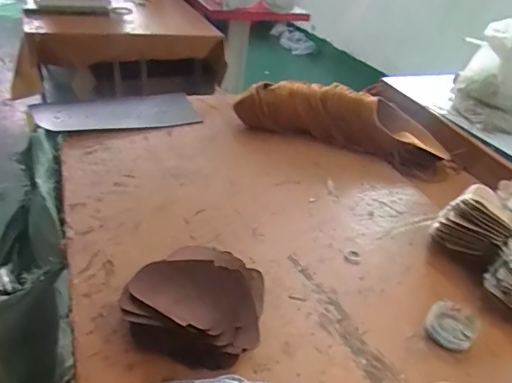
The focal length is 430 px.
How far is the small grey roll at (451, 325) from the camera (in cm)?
59.1
